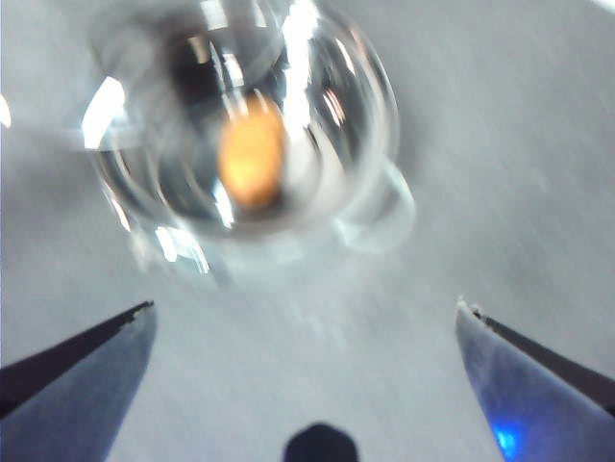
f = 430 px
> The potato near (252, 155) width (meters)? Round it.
Probably around 0.06 metres.
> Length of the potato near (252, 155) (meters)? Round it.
Maybe 0.11 metres.
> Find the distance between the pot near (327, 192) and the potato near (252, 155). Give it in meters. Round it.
Somewhere around 0.09 metres.
